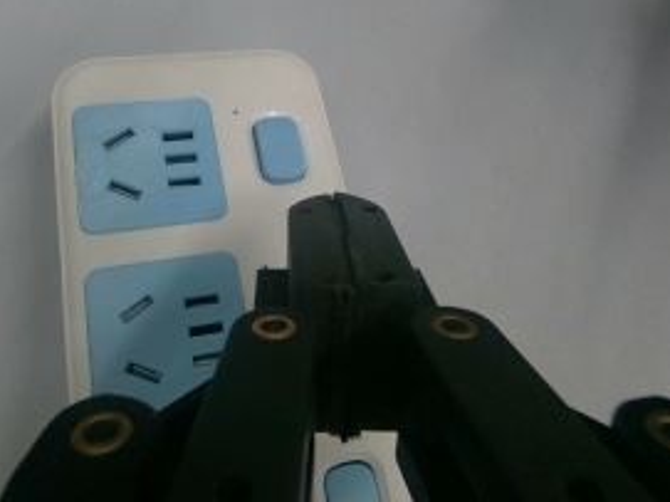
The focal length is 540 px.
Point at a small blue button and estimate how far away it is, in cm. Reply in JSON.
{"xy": [275, 134], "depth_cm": 14.1}
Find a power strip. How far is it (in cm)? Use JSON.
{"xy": [191, 137], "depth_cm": 13.7}
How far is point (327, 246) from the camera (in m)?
0.083
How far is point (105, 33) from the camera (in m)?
0.177
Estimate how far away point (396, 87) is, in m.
0.190
